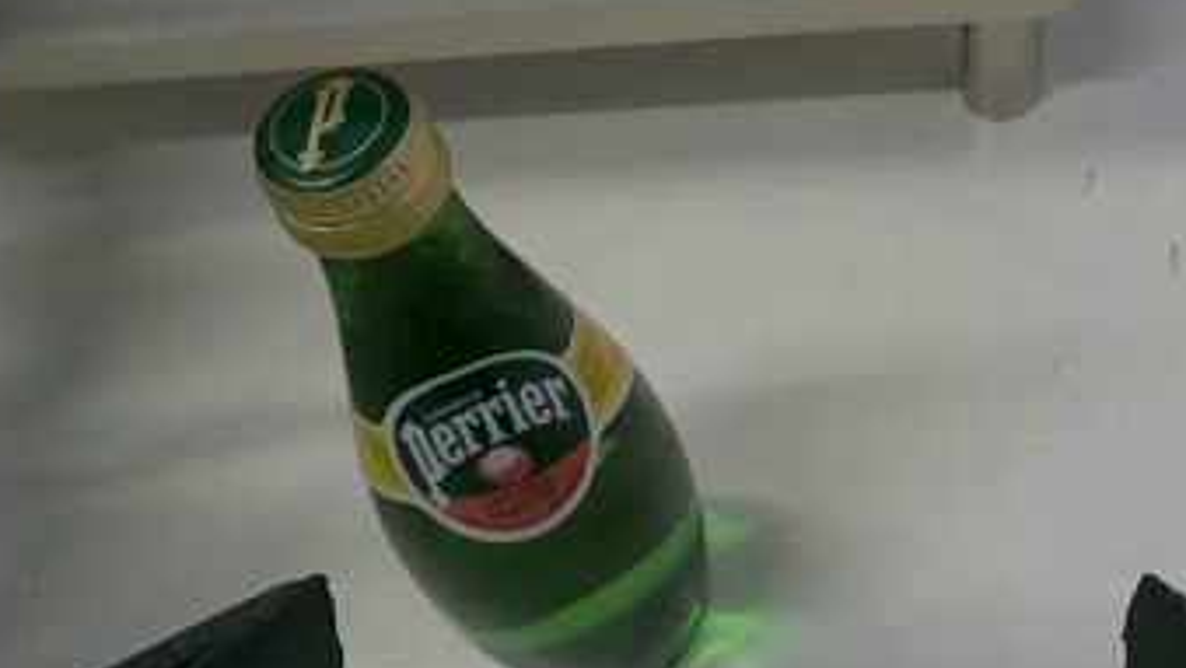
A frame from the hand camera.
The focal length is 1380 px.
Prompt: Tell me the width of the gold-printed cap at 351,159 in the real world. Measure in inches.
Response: 1.1 inches

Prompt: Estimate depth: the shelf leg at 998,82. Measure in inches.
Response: 16.4 inches

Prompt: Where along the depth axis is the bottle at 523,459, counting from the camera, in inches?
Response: 10.1 inches

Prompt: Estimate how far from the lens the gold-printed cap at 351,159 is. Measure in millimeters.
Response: 205 millimeters

